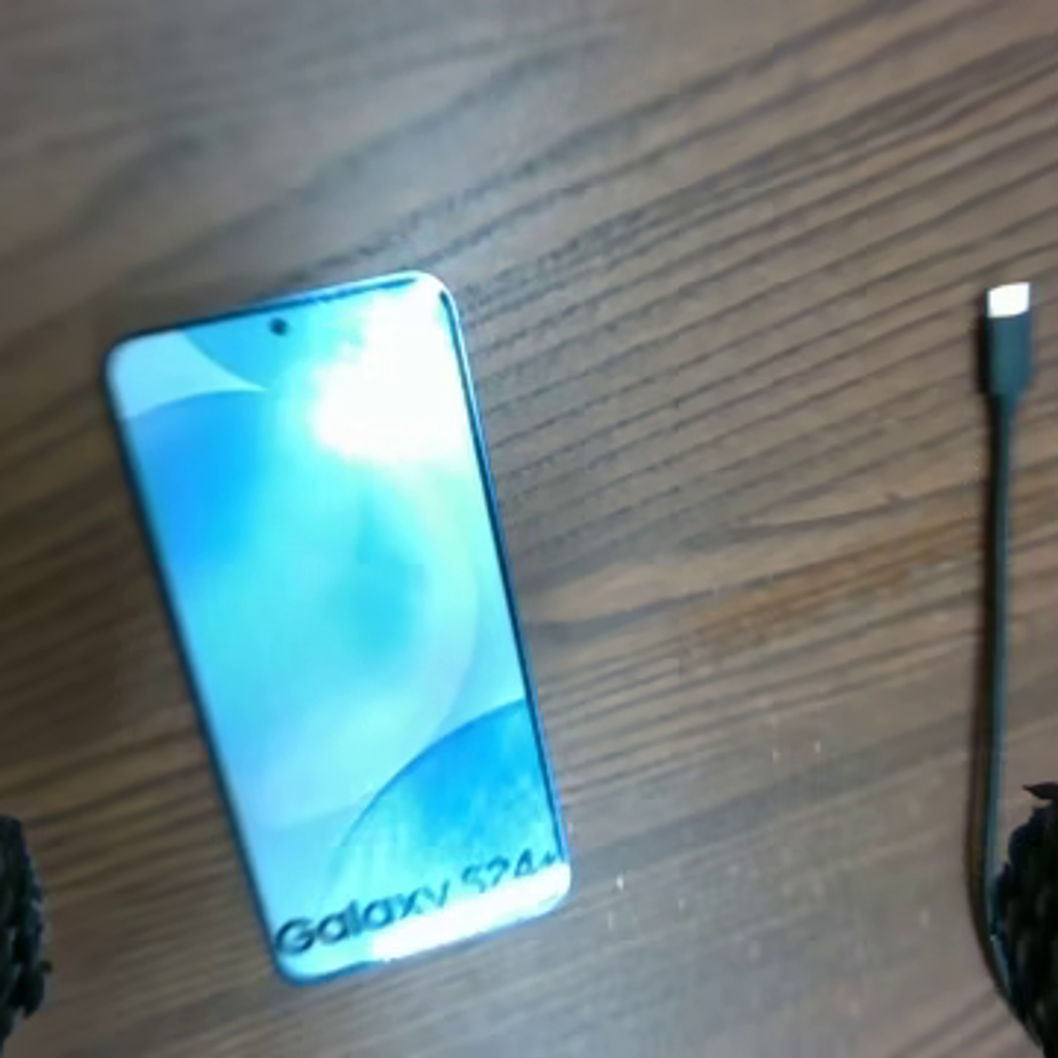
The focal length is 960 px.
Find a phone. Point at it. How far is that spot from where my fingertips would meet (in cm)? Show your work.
Where the fingertips would meet: pixel (482, 869), depth ≈ 9.5 cm
Phone: pixel (292, 401), depth ≈ 20.5 cm
Forward = object depth − fingertip depth = 20.5 − 9.5 = 11.0 cm
Right of the fingertips ≈ -4.2 cm
Down from the fingertips ≈ -6.2 cm
Distance = √(forward² + right² + down²) = √(11.0² + (-4.2)² + (-6.2)²) = 13.3 cm
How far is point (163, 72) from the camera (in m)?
0.196
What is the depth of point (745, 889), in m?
0.263
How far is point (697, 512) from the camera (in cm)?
24.0
